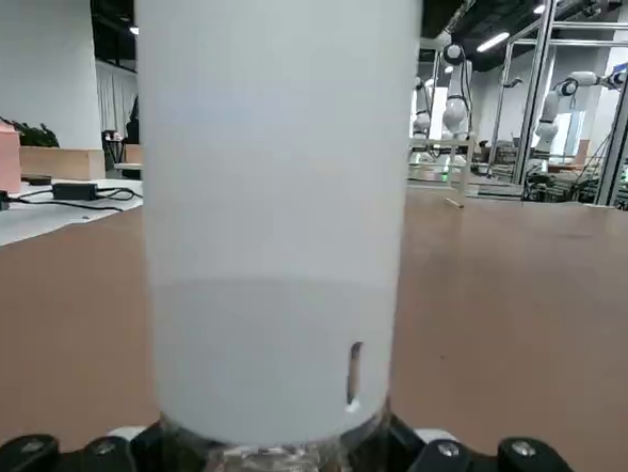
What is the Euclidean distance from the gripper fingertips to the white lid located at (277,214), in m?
0.100 m.
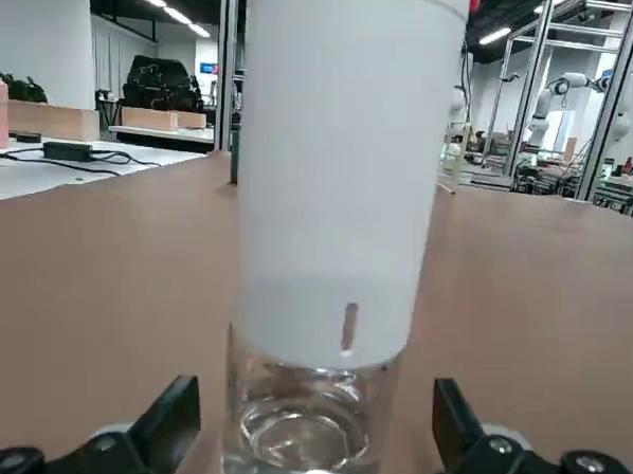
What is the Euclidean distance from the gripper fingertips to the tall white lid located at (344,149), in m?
0.094 m.
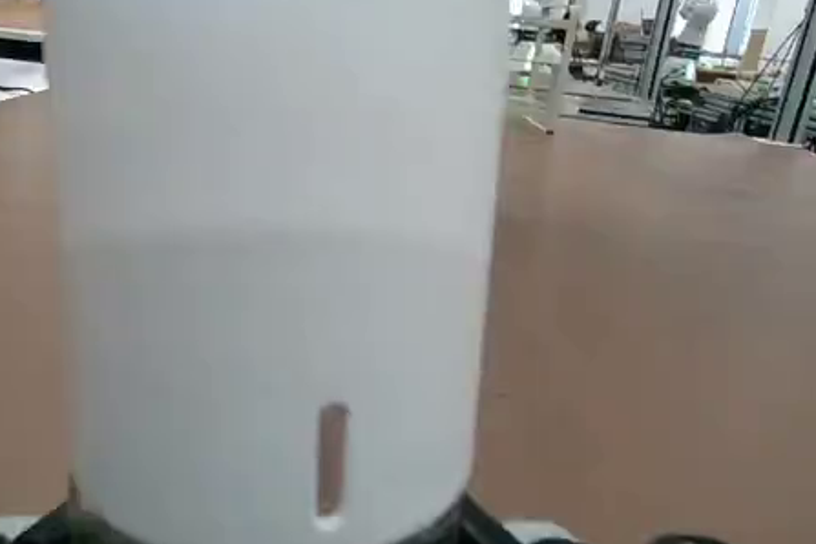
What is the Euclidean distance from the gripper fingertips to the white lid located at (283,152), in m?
0.098 m.
